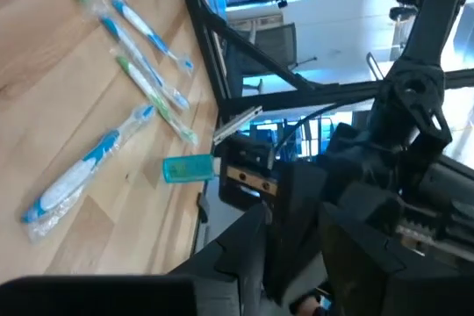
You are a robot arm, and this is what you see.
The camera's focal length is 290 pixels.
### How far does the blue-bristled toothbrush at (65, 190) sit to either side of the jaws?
16.2 centimeters left, approximately.

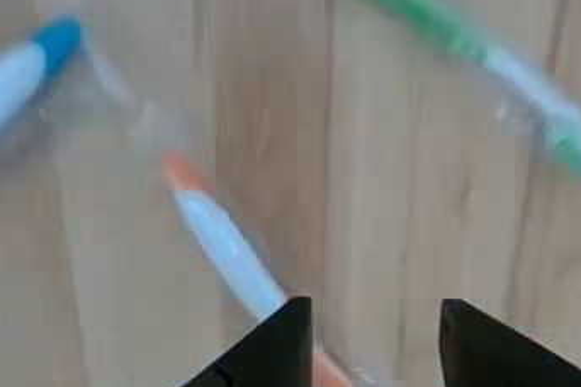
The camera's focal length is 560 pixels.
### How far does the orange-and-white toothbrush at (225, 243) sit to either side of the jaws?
4.2 centimeters left, approximately.

